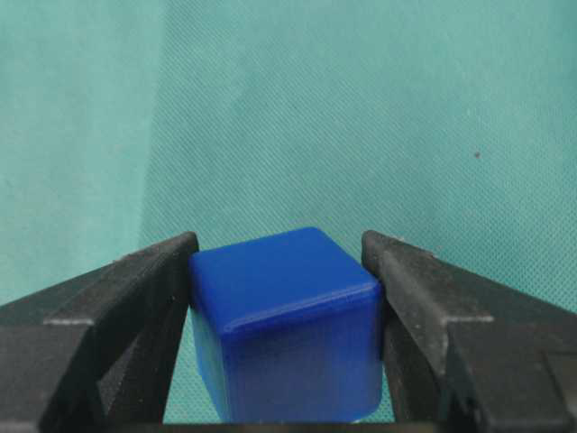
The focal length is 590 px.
- quick check: the point at (77, 268) or the block at pixel (288, 334) closer to cam?
- The block at pixel (288, 334)
- How far is the point at (13, 188) to the point at (513, 167) in cm?
- Roughly 18.6 cm
- Range to the point at (132, 312) in cm?
- Roughly 11.0 cm
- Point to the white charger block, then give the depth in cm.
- Not visible
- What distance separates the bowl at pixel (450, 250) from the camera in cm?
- Not found
